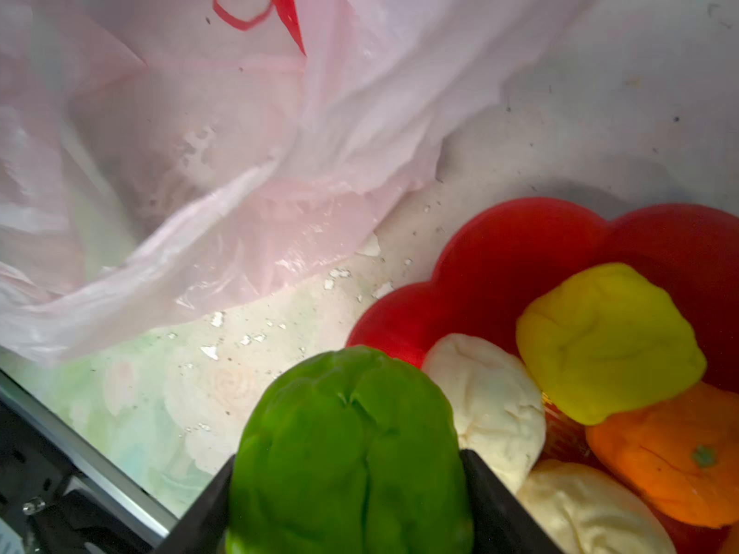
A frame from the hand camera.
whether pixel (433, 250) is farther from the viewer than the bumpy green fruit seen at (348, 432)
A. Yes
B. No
A
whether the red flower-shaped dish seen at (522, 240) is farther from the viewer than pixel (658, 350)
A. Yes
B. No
A
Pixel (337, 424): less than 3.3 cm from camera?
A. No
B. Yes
A
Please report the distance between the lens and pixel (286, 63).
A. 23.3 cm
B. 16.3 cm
A
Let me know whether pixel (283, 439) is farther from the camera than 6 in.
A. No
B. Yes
A
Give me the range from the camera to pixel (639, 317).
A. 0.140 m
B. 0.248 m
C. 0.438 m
A
